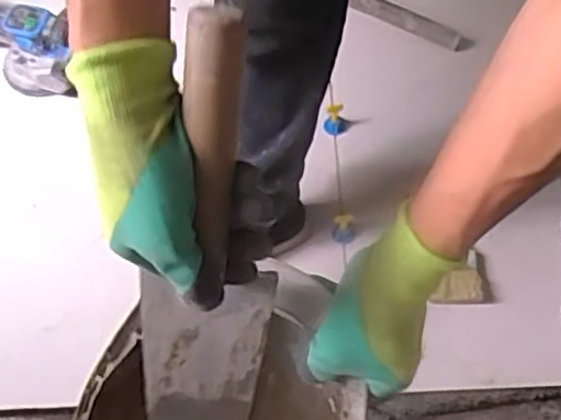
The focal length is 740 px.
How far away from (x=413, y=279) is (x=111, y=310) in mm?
637

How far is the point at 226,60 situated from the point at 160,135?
53 mm

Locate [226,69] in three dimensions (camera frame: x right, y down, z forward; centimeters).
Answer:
(-2.8, -7.2, 38.0)

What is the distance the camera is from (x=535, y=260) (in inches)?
38.59

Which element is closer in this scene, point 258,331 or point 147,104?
point 147,104

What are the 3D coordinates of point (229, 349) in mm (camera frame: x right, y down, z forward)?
(-36, 101, 536)

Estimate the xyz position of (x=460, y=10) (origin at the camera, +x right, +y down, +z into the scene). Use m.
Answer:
(0.322, -0.358, 1.330)

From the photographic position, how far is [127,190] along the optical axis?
0.39 metres

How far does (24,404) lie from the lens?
97.0 cm

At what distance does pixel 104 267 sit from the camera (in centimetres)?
101.9

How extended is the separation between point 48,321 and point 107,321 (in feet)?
0.26

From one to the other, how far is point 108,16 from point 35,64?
31.46 inches

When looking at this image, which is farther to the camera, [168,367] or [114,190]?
[168,367]

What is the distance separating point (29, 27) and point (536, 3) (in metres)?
0.87

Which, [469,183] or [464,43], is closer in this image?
[469,183]

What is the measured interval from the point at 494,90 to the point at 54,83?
85.3cm

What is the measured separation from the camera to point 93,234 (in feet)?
3.37

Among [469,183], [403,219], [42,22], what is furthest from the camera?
[42,22]

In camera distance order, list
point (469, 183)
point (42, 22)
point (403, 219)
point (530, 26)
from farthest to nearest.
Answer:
point (42, 22) → point (403, 219) → point (469, 183) → point (530, 26)

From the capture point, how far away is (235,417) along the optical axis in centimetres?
56.0

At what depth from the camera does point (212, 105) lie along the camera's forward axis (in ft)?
1.27

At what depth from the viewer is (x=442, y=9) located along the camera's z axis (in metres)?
1.34

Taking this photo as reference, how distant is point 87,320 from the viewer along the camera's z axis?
100.6cm
